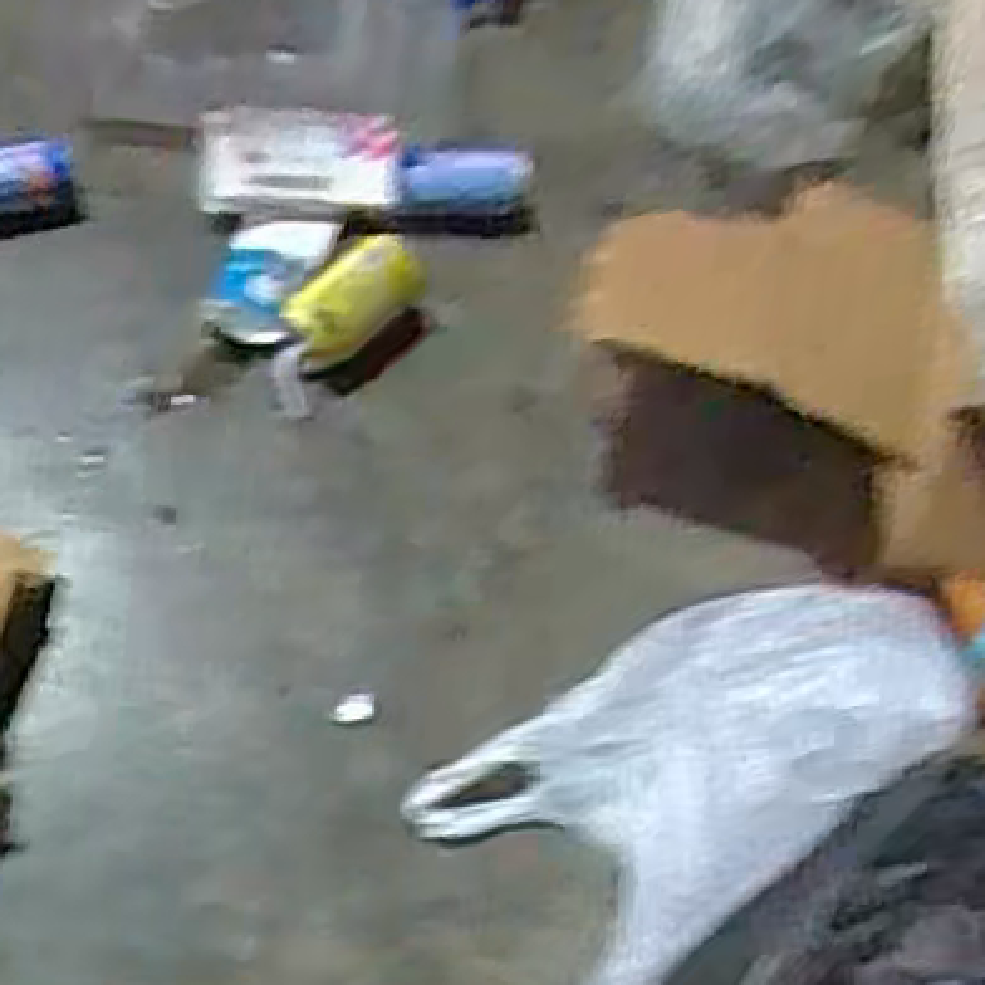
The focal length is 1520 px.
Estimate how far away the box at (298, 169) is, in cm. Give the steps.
Opposite edges: (197, 160), (400, 160)
Real size ≈ 16.8 cm
Size in the image = 400 - 197 = 203 px
Distance from the camera = focal length · real size / size in the image = 1520 · 16.8 / 203 = 125.8 cm
